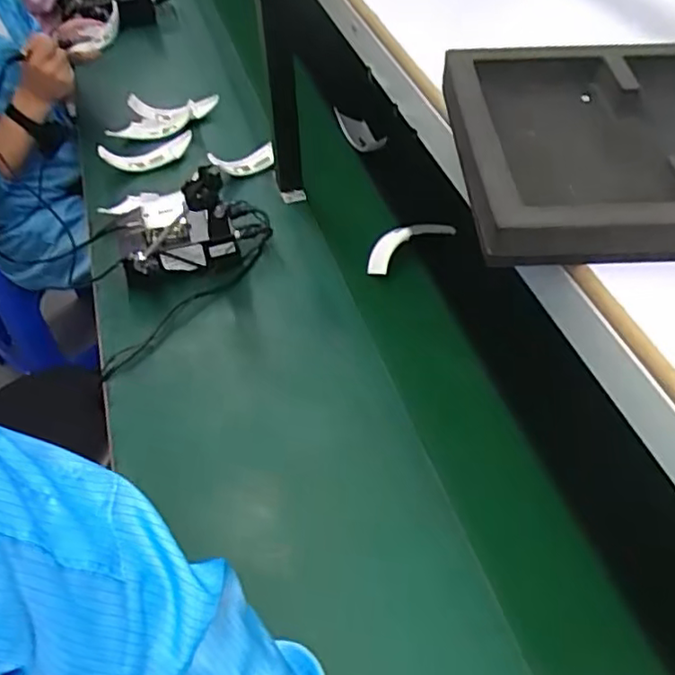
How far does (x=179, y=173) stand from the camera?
124.1cm

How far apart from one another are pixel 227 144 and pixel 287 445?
2.214ft

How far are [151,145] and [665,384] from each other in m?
1.144

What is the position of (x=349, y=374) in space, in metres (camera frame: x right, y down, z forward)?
(0.018, 0.056, 0.959)

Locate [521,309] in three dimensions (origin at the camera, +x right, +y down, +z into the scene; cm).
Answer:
(27.2, -4.2, 93.9)

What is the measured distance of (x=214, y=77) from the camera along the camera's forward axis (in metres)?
1.568

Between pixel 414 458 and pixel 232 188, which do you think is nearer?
pixel 414 458

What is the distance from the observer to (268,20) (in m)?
0.984

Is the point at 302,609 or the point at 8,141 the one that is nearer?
the point at 302,609

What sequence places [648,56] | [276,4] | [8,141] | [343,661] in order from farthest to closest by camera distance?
[8,141], [276,4], [343,661], [648,56]

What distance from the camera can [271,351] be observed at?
0.984 m

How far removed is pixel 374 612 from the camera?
72.2 cm

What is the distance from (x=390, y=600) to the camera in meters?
0.729

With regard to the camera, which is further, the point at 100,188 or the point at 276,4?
the point at 100,188

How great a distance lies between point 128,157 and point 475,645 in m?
1.025

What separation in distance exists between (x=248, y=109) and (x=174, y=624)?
1.308 meters

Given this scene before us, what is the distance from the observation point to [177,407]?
893 mm

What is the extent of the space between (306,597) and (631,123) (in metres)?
0.580

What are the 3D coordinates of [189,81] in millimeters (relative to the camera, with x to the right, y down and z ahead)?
(-371, -644, 1595)

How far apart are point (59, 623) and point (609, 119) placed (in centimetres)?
47.6

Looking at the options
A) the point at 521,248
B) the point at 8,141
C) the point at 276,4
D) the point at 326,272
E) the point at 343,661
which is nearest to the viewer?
the point at 521,248

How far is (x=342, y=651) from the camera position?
0.695m

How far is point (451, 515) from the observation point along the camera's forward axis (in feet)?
2.577
